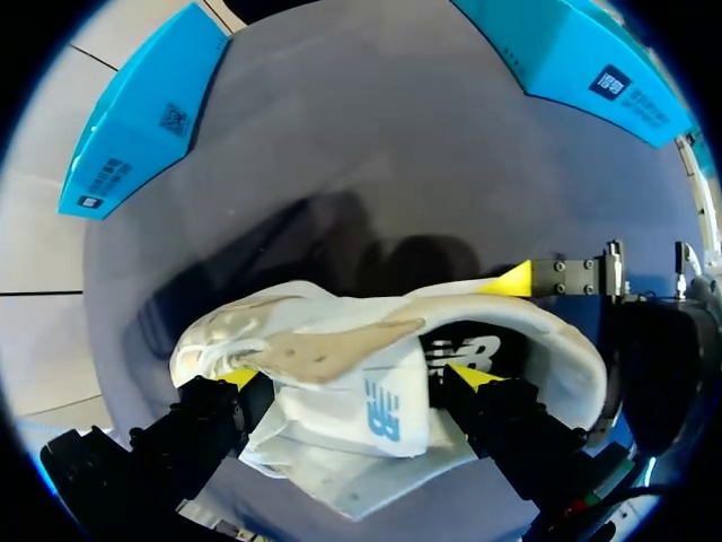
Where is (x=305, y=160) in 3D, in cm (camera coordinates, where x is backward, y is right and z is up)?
(-19.0, -4.7, 10.2)

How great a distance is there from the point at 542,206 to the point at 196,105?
428mm

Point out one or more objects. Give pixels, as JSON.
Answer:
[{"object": "shoe tongue", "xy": [361, 412]}]

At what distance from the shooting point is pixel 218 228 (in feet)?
0.670

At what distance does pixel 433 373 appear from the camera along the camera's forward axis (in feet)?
0.432

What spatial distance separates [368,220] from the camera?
0.588ft

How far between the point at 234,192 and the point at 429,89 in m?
0.216

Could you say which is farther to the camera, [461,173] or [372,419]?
[461,173]

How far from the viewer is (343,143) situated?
18.4 centimetres

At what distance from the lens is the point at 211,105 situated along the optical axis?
217 mm

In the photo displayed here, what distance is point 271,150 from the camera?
0.196 m

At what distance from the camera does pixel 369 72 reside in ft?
0.591

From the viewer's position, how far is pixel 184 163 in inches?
8.65

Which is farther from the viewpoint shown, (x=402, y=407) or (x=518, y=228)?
(x=518, y=228)

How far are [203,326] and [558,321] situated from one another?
0.204 m

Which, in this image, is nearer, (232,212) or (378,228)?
(378,228)

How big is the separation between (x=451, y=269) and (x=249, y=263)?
16.9cm

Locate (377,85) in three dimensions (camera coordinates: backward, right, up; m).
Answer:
(-0.179, 0.018, 0.188)
